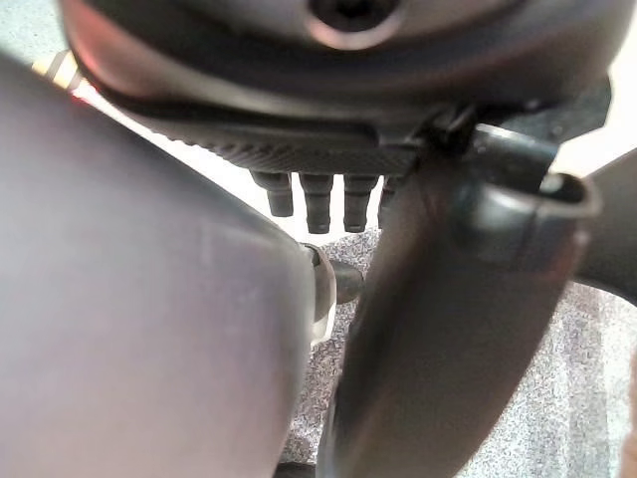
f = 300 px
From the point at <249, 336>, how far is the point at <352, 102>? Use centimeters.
5.6 cm or so.
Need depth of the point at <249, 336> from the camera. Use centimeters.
7.3 cm from the camera.
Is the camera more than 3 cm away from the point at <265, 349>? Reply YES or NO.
YES.
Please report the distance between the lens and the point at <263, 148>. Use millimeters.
Looks like 70 mm.
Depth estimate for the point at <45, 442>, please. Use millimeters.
Estimated at 64 mm.
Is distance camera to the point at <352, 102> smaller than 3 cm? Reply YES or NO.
NO.
